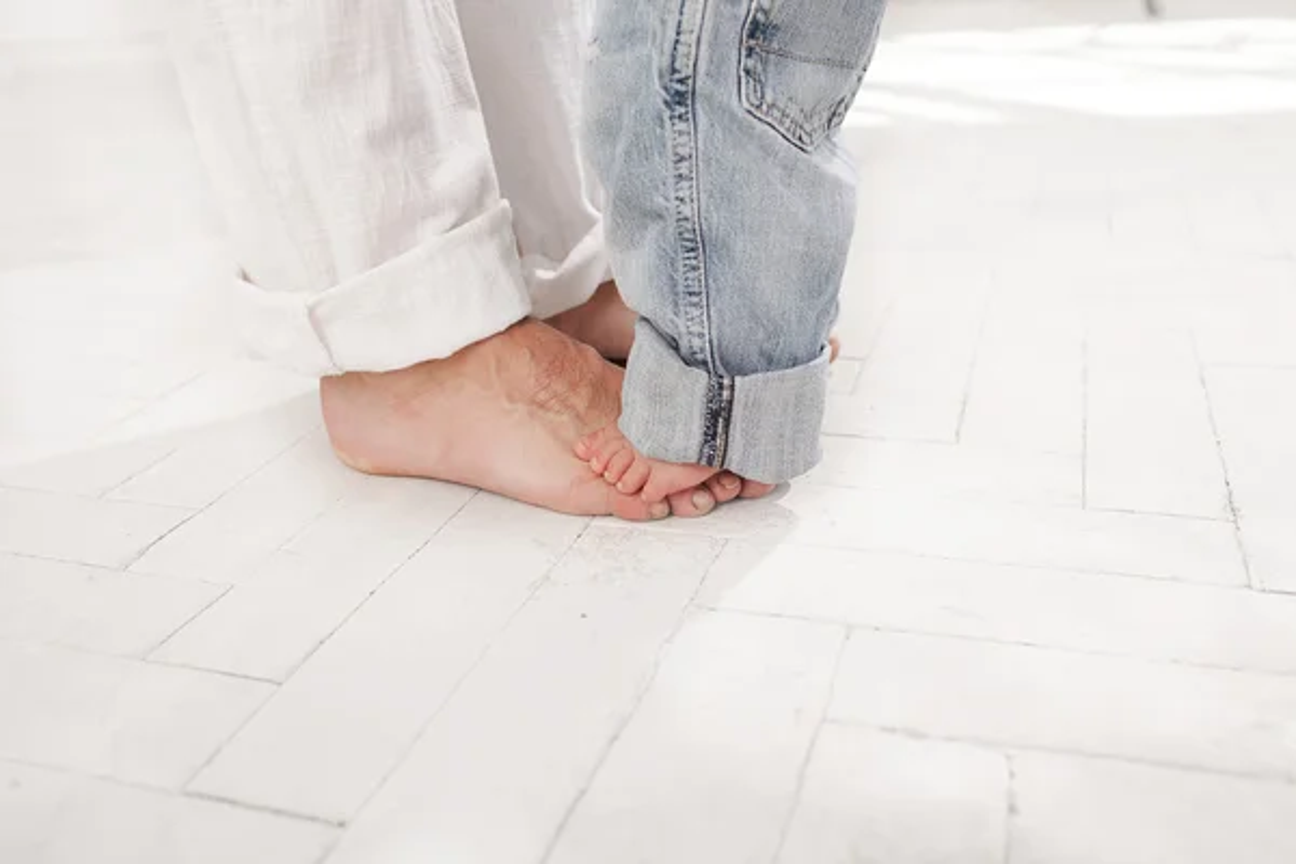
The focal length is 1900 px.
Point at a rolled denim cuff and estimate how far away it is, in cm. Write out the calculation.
Position in the image: (739, 407)
Endpoints: (623, 392), (817, 433)
Size in pixels = √((817 - 623)² + (433 - 392)²) = 198 px
True size ≈ 10.5 cm
Depth = focal length · true size / size in pixels = 1900 · 10.5 / 198 = 100.8 cm
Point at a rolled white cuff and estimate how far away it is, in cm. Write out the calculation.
Position in the image: (396, 305)
Endpoints: (249, 348), (521, 268)
Size in pixels = √((521 - 249)² + (348 - 268)²) = 284 px
True size ≈ 15.5 cm
Depth = focal length · true size / size in pixels = 1900 · 15.5 / 284 = 103.7 cm
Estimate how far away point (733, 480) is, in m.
1.041
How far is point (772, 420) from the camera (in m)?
0.998
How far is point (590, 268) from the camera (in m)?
1.209
